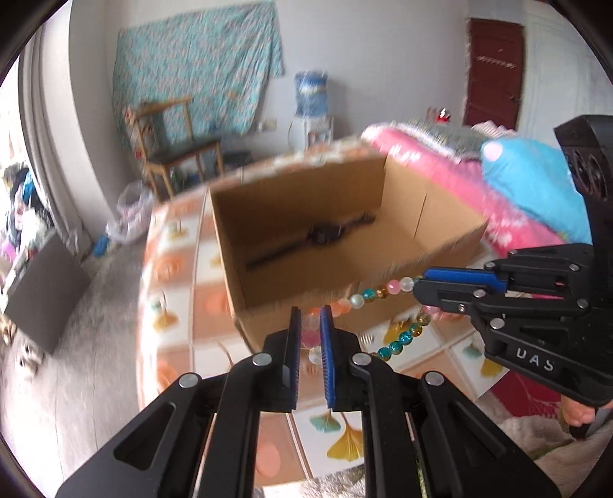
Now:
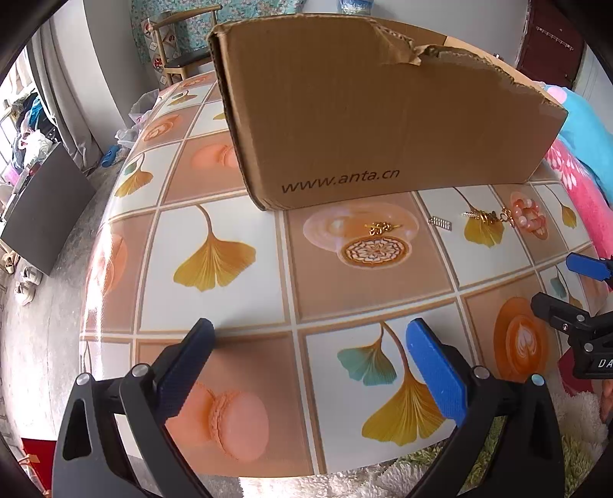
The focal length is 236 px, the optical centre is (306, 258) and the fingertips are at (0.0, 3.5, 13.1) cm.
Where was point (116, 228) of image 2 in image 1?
[163, 358]
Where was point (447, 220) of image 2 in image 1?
[371, 335]
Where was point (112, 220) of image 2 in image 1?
[158, 352]
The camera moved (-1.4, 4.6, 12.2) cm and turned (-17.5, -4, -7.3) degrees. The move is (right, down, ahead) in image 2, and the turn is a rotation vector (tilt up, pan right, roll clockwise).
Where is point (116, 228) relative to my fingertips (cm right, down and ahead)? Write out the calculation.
Match in image 1: (163, 358)
Lens distortion: too large to triangulate
Estimated depth ≈ 14.6 cm
Right of the camera ≈ -15.5 cm
Down from the camera ≈ -2.5 cm
Offset = (right, down, depth) − fingertips = (-15.5, -2.5, 14.6) − (0.0, 3.5, 13.1) = (-15.5, -6.0, 1.5) cm
Between the fingers? no
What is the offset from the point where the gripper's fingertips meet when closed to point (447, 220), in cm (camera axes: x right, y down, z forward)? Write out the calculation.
Match in image 1: (371, 335)
Lens distortion: too large to triangulate
Estimated depth ≈ 14.5 cm
Right of the camera ≈ 10.0 cm
Down from the camera ≈ -2.7 cm
Offset = (right, down, depth) − fingertips = (10.0, -2.7, 14.5) − (0.0, 3.5, 13.1) = (10.0, -6.2, 1.4) cm
Between the fingers? no
